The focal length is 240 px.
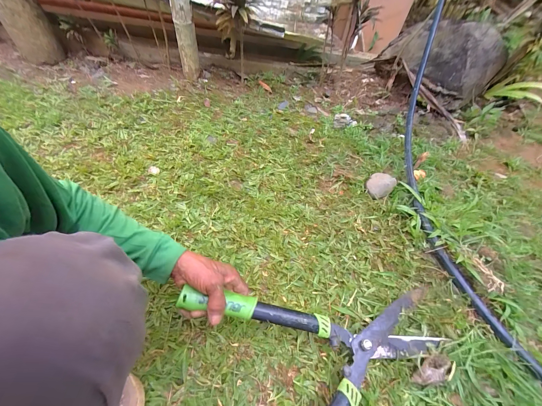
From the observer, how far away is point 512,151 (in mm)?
879

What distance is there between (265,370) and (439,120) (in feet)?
3.573

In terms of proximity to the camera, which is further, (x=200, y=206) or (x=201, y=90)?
(x=201, y=90)

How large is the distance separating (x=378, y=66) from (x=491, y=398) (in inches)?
49.93

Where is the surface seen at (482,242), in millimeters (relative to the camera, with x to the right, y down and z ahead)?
(489, 92, 546)

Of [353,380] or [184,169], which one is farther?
[184,169]

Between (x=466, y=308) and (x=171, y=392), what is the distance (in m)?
0.591

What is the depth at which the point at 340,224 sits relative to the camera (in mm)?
636

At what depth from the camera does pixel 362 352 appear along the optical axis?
41.5cm

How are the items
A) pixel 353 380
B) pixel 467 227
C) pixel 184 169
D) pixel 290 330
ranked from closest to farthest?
pixel 353 380 < pixel 290 330 < pixel 467 227 < pixel 184 169

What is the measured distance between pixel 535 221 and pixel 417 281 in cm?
41.9

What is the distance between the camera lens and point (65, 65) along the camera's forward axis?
3.349ft

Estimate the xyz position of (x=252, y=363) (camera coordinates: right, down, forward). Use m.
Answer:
(-0.034, 0.288, 0.425)

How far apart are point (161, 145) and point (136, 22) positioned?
75.6 cm

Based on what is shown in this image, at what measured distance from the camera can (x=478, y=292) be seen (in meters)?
0.498

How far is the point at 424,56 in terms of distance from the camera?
102.3 cm

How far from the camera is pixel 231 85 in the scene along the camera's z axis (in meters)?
1.097

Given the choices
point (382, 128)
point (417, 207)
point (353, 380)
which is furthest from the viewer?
point (382, 128)

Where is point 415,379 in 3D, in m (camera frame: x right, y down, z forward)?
(0.252, 0.307, 0.411)

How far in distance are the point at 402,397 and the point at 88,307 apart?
0.509m

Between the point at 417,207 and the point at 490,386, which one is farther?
the point at 417,207

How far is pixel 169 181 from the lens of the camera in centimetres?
69.3

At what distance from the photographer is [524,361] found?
16.94 inches
